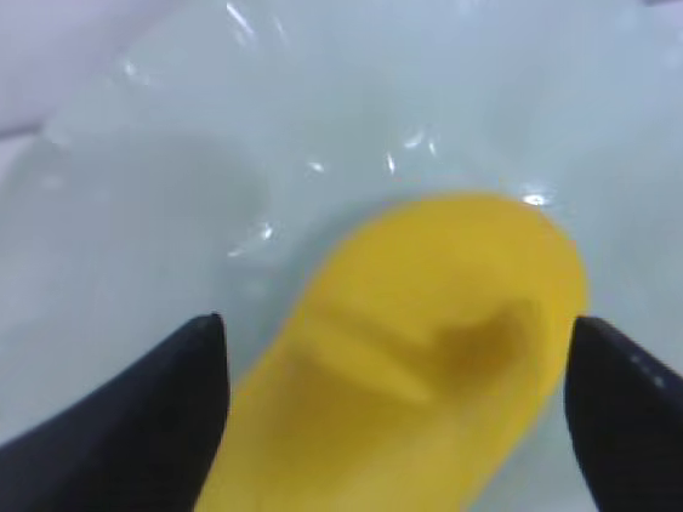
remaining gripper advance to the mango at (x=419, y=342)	14mm
